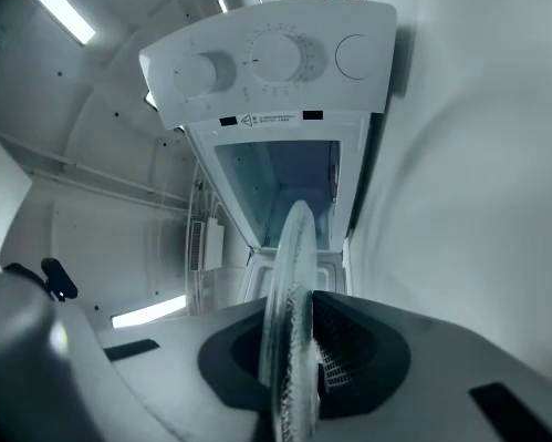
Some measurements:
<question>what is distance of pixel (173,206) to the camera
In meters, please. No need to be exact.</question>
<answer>It's about 2.93 m away.</answer>
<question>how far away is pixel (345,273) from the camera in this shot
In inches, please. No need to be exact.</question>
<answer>14 in, roughly.</answer>
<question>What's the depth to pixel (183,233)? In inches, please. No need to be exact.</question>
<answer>124 in.</answer>
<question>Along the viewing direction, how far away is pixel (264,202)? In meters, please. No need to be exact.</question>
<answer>Roughly 0.49 m from the viewpoint.</answer>
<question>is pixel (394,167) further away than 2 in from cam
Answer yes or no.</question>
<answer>yes</answer>
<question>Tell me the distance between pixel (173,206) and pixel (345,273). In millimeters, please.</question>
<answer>Somewhere around 3324 mm.</answer>
